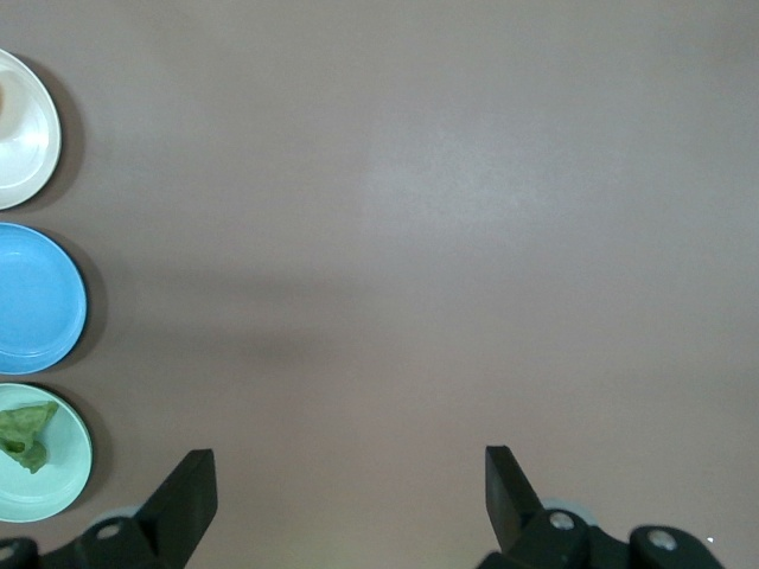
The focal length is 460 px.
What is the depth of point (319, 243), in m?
0.607
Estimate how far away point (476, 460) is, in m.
0.654
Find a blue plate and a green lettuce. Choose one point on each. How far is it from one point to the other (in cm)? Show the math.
Blue plate: at (43, 299), depth ~ 60.2 cm
Green lettuce: at (21, 423), depth ~ 58.1 cm
Difference across the image ~ 15.9 cm
Depth difference = 60.2 - 58.1 = 2.1 cm
Straight-line distance = sqrt(difference across the image**2 + depth difference**2) = sqrt(15.9**2 + 2.1**2) = 16.0 cm
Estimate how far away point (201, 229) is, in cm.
60.2
